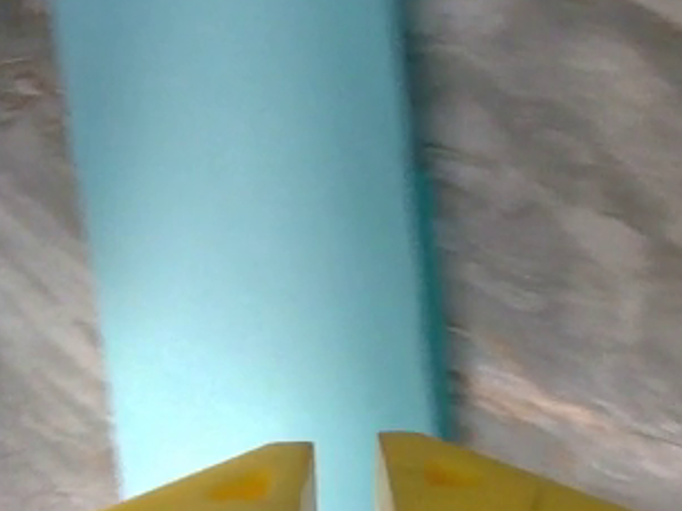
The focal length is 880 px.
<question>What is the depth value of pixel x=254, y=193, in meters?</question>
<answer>Estimated at 0.159 m.</answer>
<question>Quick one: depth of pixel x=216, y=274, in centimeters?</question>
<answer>The camera is 17.2 cm from pixel x=216, y=274.</answer>
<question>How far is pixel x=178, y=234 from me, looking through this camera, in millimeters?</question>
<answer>Roughly 177 mm from the viewpoint.</answer>
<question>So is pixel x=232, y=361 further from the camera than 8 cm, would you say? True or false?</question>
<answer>True.</answer>
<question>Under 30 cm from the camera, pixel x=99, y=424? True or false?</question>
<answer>True.</answer>
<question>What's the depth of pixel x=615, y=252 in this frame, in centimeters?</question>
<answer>Estimated at 11.7 cm.</answer>
